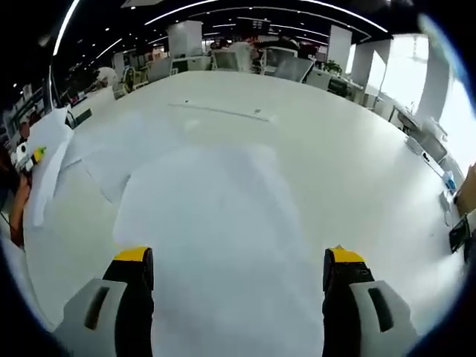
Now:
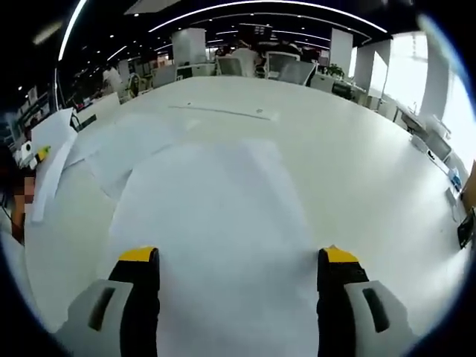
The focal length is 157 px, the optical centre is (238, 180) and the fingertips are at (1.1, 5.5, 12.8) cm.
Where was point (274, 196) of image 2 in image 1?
[271, 201]
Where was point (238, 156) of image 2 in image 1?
[237, 160]
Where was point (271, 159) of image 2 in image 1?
[268, 163]
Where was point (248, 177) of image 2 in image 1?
[247, 182]
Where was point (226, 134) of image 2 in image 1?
[224, 136]
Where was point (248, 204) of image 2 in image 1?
[247, 208]
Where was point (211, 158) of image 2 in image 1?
[210, 162]
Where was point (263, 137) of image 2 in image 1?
[261, 140]
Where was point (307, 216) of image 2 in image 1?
[303, 220]
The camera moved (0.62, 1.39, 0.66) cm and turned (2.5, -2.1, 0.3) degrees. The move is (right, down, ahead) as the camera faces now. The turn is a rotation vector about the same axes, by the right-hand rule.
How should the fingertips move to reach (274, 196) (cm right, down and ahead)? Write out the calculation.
Match in image 1: (271, 201)
Lens distortion: small
Corrected for the turn = (271, 201) rotated by (-2.5, 2.1, -0.3) degrees = (277, 208)
Shift in y = 208 - 196 = 12 px
Pixels from centre = 208 - 180 = 28 px
Depth = (focal length · move down - pixels from centre · move ahead) / shift = (157 · 1.39 - 28 · 0.66) / 12 = (218.23 - 18.48) / 12 = 199.75 / 12 = 16.6 cm
Right of the camera = (x - centre x) · depth / focal length = (274 - 238) · 16.6 / 157 = 3.8 cm
Down from the camera = (y - centre y) · depth / focal length = (196 - 180) · 16.6 / 157 = 1.7 cm
Offset = (right, down, depth) - fingertips = (3.8, 1.7, 16.6) - (1.1, 5.5, 12.8) = (2.7, -3.8, 3.8) cm
Between the fingers? no
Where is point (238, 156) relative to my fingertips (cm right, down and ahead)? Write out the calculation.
Match in image 1: (237, 160)
Lens distortion: small
Corrected for the turn = (237, 160) rotated by (-2.5, 2.1, -0.3) degrees = (243, 167)
Shift in y = 167 - 156 = 11 px
Pixels from centre = 167 - 180 = -13 px
Depth = (focal length · move down - pixels from centre · move ahead) / shift = (157 · 1.39 - (-13) · 0.66) / 11 = (218.23 - (-8.58)) / 11 = 226.81 / 11 = 20.6 cm
Right of the camera = (x - centre x) · depth / focal length = (238 - 238) · 20.6 / 157 = 0.0 cm
Down from the camera = (y - centre y) · depth / focal length = (156 - 180) · 20.6 / 157 = -3.1 cm
Offset = (right, down, depth) - fingertips = (0.0, -3.1, 20.6) - (1.1, 5.5, 12.8) = (-1.1, -8.6, 7.8) cm
Between the fingers? no
